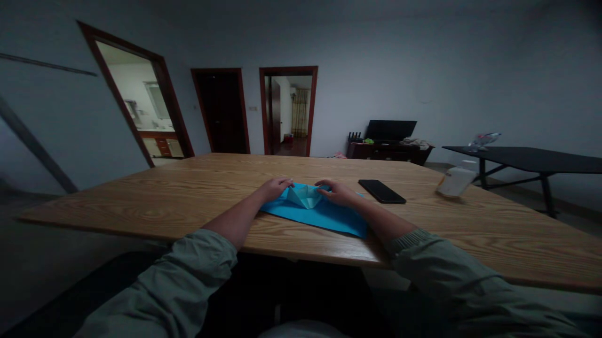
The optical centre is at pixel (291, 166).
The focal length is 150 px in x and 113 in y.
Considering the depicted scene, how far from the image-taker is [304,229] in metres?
0.327

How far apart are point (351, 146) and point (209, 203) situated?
93.49 inches

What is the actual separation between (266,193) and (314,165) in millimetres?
470

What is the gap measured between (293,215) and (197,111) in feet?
9.337

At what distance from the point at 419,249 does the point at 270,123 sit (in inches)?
106.52

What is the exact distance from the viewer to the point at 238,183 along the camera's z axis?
54.6 cm

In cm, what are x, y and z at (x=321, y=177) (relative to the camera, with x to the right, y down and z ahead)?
(12.7, 6.0, 61.9)

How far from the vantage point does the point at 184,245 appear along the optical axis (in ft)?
0.750

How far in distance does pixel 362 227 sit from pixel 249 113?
2574mm

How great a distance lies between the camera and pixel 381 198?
1.490 feet

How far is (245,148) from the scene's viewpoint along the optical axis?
2.704 meters

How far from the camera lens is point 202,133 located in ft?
8.435

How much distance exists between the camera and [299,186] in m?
0.434

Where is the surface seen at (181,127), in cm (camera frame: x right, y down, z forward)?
(-161.6, -75.9, 215.3)

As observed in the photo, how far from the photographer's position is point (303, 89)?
4.551 meters

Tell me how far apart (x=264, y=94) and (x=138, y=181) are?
7.941ft

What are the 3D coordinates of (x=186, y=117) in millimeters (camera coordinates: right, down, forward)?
(-1527, -964, 2136)

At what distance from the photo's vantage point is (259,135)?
2.567m

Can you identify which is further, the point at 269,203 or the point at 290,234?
the point at 269,203
